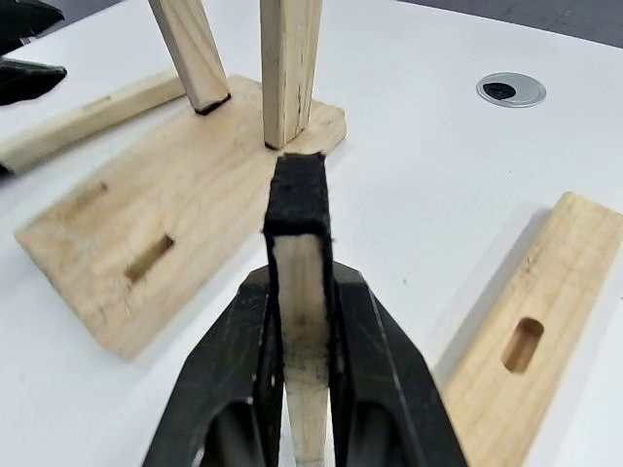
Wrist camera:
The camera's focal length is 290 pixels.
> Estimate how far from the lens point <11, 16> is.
Somewhere near 19.0 centimeters.
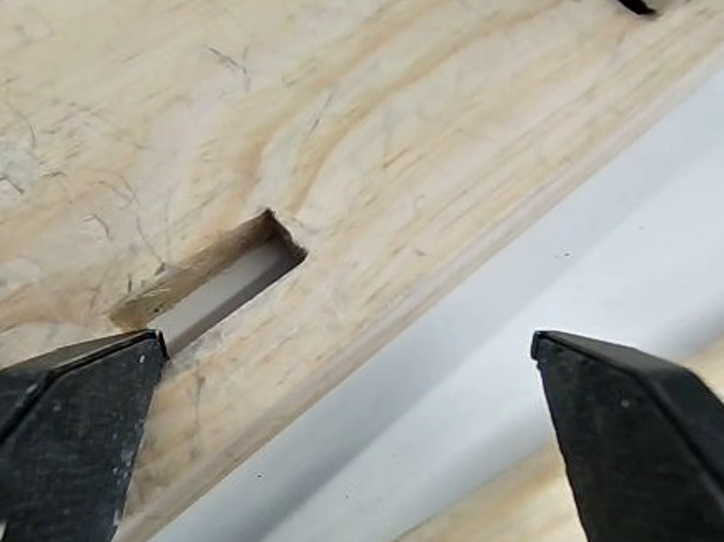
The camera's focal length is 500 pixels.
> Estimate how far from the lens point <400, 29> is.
Somewhere near 12.4 centimeters.
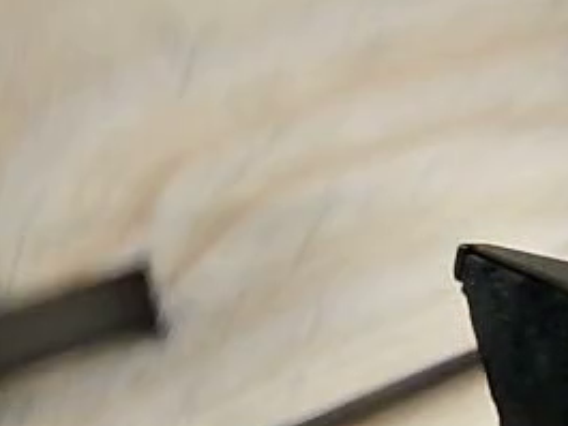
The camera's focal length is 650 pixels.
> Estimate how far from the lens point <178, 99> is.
Somewhere near 11.9 centimeters.
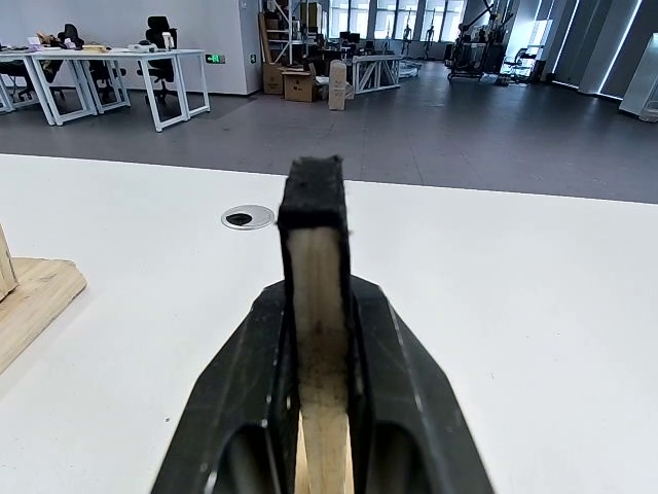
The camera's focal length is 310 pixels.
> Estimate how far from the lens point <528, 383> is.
Somewhere near 17.5 centimeters.
